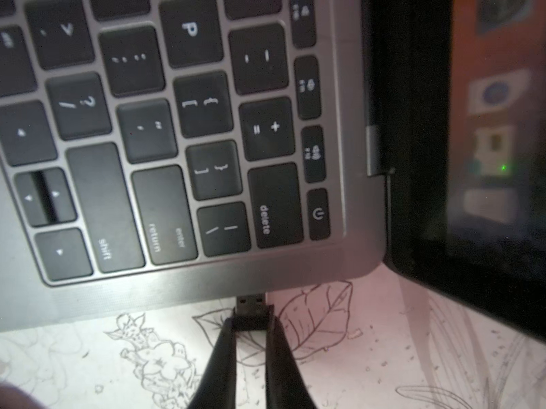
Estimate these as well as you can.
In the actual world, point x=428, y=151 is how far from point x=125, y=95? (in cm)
8.8cm

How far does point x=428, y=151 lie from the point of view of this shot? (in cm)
6.8cm

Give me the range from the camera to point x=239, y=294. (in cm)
8.2cm

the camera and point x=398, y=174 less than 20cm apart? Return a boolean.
true

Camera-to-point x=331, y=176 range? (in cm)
7.7cm

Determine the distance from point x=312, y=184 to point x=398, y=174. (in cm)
2.7cm

